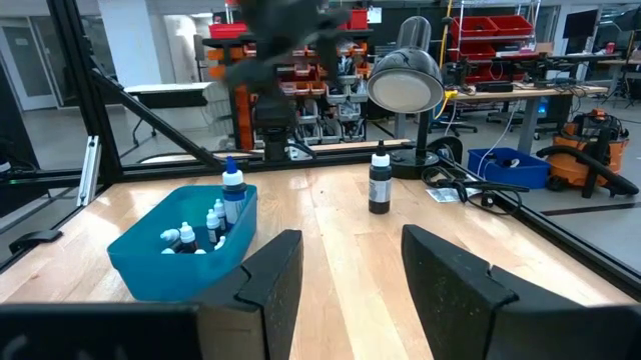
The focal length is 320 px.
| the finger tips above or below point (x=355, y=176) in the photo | below |
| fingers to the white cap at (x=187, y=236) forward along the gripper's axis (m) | 0.26 |
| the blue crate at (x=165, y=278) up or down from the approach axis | down |
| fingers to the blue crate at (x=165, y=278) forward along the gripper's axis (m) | 0.19 |
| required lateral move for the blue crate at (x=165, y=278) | left |
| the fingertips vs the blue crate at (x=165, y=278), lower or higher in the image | higher |
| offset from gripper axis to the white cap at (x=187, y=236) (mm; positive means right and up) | -178, -149 |
